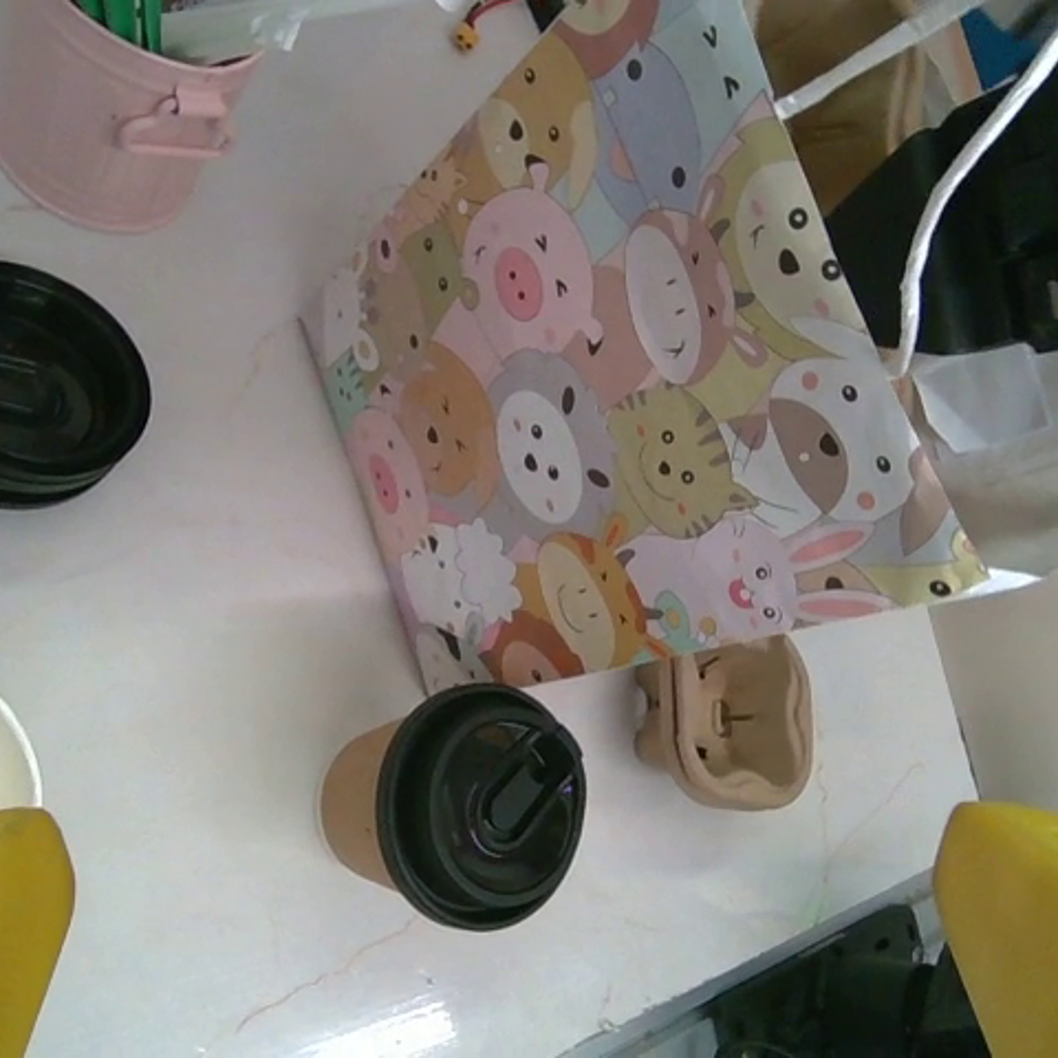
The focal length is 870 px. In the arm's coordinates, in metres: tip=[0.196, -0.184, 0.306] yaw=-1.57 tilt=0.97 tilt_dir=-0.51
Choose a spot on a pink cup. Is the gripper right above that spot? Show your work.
Pink cup: at (104, 131)
Spot straight below the gripper: (40, 847)
Error right in the picture ≈ -0.031 m (measured parallel to the ground, though from here the point appears right of the landing spot)
Error up in the picture ≈ 0.262 m
Picture right, in the arm's axes = (cos(yaw), sin(yaw)) = (cos(-1.57), sin(-1.57)) = (0.001, -1.000)
Picture up, in the arm's axes = (-sin(yaw), cos(yaw)) = (1.000, 0.001)
Move = error right * picture right + error up * picture up = -0.031 * (0.001, -1.000) + 0.262 * (1.000, 0.001) = (0.262, 0.031) m
Target = tip + move = (0.196, -0.184) + (0.262, 0.031) = (0.458, -0.153) m
Length of the move = sqrt(0.262^2 + 0.031^2) = 0.264 m
Lined up (within 0.02 m)? 0.264 >= 0.02, so no
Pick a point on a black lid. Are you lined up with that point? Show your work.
Black lid: at (12, 391)
Spot straight below the gripper: (40, 847)
Error right in the picture ≈ -0.041 m
Error up in the picture ≈ 0.162 m
Picture right, in the arm's axes = (cos(yaw), sin(yaw)) = (cos(-1.57), sin(-1.57)) = (0.001, -1.000)
Picture up, in the arm's axes = (-sin(yaw), cos(yaw)) = (1.000, 0.001)
Move = error right * picture right + error up * picture up = -0.041 * (0.001, -1.000) + 0.162 * (1.000, 0.001) = (0.162, 0.041) m
Target = tip + move = (0.196, -0.184) + (0.162, 0.041) = (0.358, -0.143) m
Length of the move = sqrt(0.162^2 + 0.041^2) = 0.167 m
Lined up (within 0.02 m)? 0.167 >= 0.02, so no
